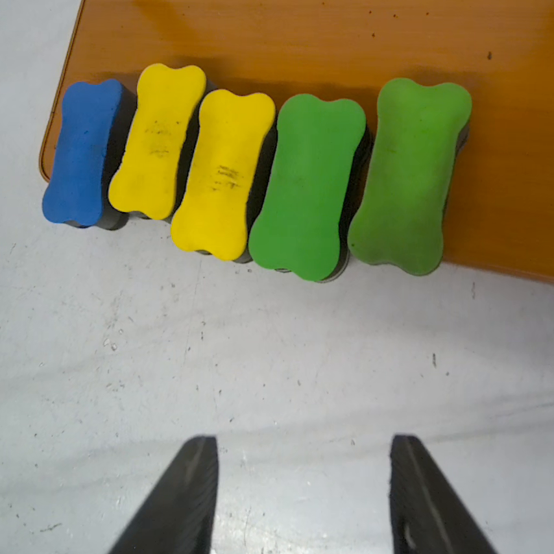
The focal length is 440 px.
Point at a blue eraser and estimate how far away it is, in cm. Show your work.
Pixel: (100, 108)
Edges: (83, 227), (93, 83)
Size in the image = √((93 − 83)² + (227 − 83)²) = 144 px
True size ≈ 7.0 cm
Depth = focal length × true size / size in the image = 440 × 7.0 / 144 = 21.4 cm
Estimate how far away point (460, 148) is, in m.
0.182
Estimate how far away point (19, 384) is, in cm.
24.0
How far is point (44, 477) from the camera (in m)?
0.225
